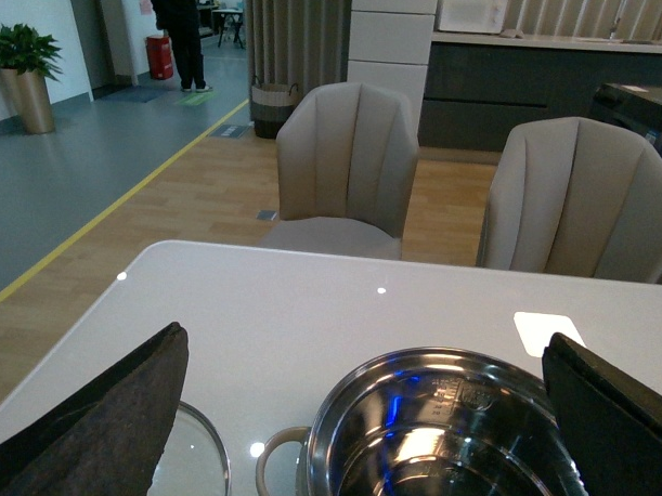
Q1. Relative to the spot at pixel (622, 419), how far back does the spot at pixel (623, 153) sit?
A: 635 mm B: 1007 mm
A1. B: 1007 mm

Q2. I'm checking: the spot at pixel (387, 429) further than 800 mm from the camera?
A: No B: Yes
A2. A: No

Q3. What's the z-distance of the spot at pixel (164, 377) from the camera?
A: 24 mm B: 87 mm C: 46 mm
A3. B: 87 mm

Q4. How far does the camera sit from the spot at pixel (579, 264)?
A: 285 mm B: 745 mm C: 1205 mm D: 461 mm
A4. C: 1205 mm

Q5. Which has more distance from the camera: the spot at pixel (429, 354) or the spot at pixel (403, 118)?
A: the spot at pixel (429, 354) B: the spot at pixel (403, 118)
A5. B: the spot at pixel (403, 118)

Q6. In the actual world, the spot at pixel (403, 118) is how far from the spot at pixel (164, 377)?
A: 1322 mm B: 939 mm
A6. A: 1322 mm

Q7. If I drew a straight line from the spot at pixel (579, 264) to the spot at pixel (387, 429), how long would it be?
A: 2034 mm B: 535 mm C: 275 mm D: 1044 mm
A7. D: 1044 mm

